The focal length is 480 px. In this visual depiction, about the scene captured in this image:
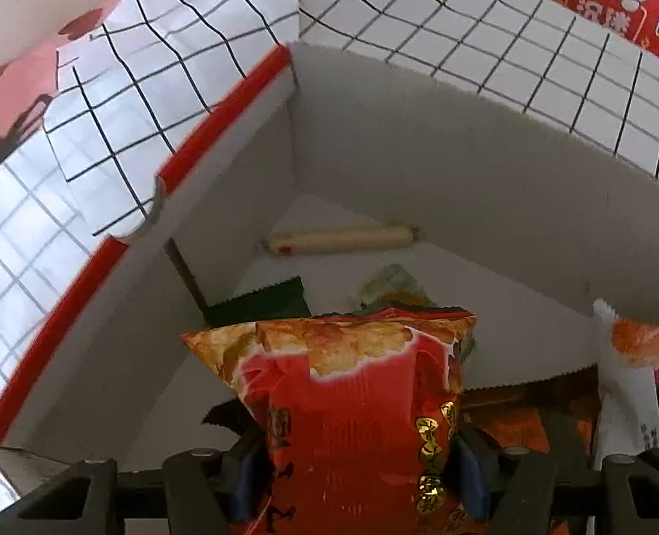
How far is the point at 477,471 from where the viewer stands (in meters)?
0.095

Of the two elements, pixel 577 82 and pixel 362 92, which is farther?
pixel 577 82

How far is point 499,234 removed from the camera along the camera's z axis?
24.0cm

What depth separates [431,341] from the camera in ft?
0.405

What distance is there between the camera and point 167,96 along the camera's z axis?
323mm

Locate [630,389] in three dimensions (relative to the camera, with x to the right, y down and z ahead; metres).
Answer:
(0.125, 0.048, 0.167)

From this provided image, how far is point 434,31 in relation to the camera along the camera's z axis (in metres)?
0.378

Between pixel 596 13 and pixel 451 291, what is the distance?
2.613ft

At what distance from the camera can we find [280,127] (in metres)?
0.234

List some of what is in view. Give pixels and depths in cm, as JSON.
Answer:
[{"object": "white tablecloth", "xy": [590, 47], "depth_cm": 37.4}, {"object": "pale sausage-shaped stick", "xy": [343, 239], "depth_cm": 26.8}, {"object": "dark green packet", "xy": [262, 304], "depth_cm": 24.4}, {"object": "white snack packet", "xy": [648, 387], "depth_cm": 16.0}, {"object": "puffy red snack bag", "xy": [359, 432], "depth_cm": 11.1}, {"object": "open cardboard box", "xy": [494, 156], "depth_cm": 20.4}]

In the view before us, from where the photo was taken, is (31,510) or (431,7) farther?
(431,7)

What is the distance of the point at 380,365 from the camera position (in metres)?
0.116

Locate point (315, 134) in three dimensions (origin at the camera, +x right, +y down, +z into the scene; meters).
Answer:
(-0.008, -0.070, 0.248)

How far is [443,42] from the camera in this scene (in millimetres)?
370

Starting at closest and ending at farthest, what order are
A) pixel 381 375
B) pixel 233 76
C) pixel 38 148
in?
pixel 381 375, pixel 38 148, pixel 233 76

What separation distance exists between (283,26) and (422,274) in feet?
0.784

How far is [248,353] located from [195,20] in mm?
342

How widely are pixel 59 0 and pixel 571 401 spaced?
0.582m
